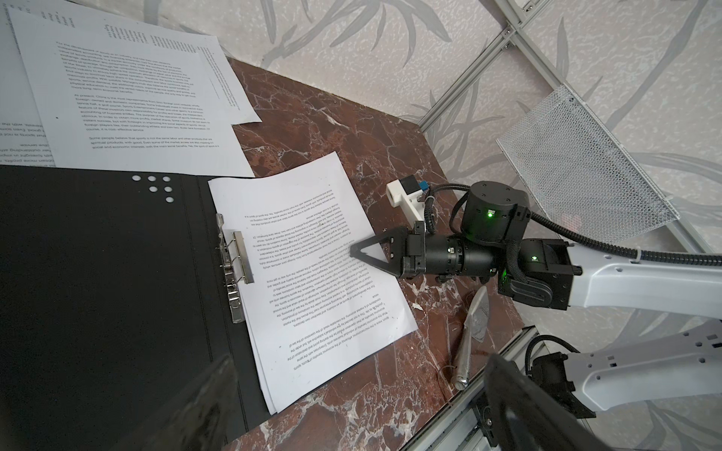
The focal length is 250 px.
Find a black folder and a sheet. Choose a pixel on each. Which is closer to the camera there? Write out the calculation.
Black folder: pixel (116, 323), depth ≈ 24.2 cm
Sheet: pixel (324, 307), depth ≈ 37.6 cm
Depths: 24.2 < 37.6
Closer: black folder
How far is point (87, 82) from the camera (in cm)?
32.9
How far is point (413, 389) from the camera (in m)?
0.402
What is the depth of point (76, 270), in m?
0.242
